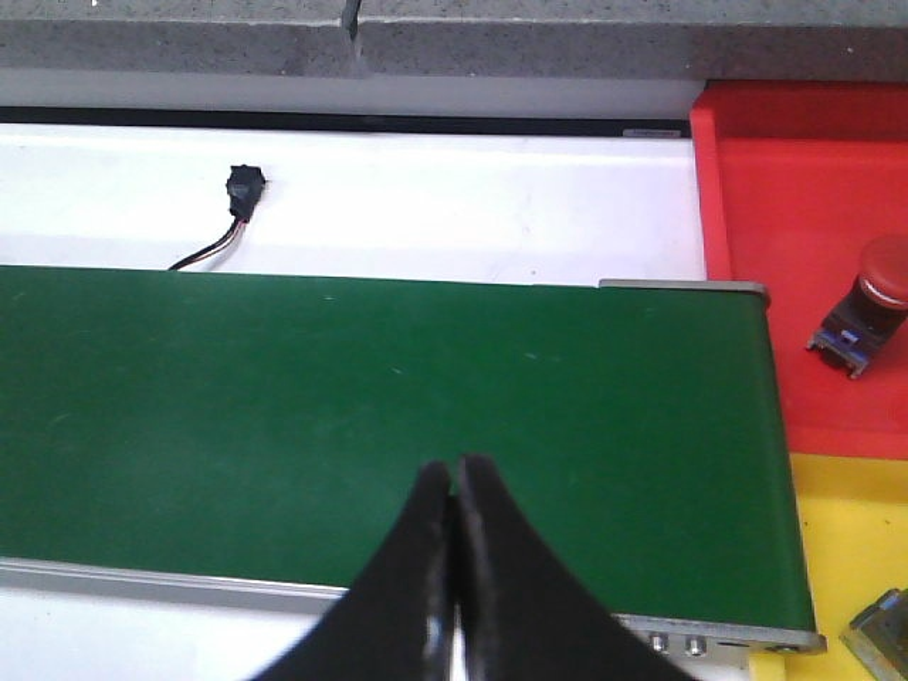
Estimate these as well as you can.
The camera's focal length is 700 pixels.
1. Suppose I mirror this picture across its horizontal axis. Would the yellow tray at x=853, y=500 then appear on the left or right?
right
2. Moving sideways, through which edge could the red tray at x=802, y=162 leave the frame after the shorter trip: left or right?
right
